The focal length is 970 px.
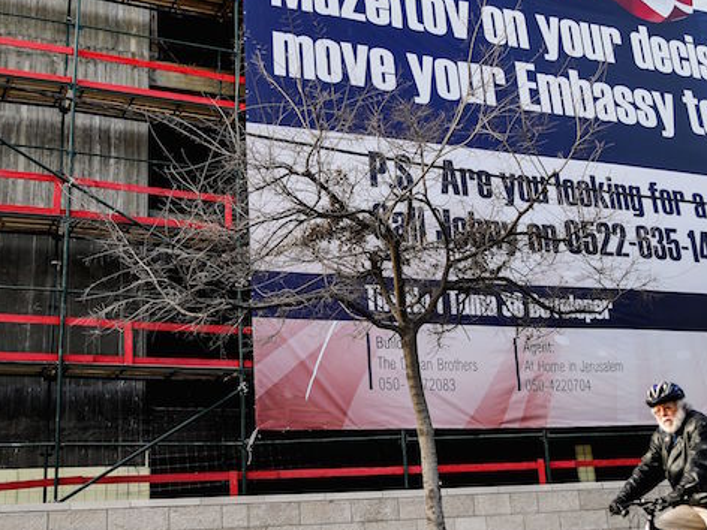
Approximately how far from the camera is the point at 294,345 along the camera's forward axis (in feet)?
46.5

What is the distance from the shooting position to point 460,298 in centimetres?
1520

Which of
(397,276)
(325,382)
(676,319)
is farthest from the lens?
(676,319)

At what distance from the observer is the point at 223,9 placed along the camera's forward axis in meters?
18.8

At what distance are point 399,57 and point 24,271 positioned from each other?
7294 mm

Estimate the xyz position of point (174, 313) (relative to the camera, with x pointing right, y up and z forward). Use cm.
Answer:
(-269, -73, 1465)

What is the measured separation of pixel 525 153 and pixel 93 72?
26.1 feet

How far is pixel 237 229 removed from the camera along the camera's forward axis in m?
12.3

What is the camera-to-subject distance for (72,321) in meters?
14.5

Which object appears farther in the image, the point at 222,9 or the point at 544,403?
the point at 222,9

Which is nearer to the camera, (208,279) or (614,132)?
(208,279)

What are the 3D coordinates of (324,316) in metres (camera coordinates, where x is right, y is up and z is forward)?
(-0.43, -0.77, 14.47)

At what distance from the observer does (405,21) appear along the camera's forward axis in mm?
16878

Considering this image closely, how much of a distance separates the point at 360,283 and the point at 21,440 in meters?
6.77

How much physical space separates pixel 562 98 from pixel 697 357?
5.21 meters

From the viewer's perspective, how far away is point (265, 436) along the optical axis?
632 inches

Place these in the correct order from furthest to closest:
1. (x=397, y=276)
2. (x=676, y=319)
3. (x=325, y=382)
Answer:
(x=676, y=319)
(x=325, y=382)
(x=397, y=276)

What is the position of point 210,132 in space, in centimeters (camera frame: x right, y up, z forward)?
(-267, 248, 1809)

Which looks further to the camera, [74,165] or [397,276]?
[74,165]

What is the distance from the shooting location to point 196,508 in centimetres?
1174

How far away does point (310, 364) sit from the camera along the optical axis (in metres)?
14.2

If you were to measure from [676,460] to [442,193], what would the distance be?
34.5 feet

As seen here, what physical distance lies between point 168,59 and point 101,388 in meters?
7.13
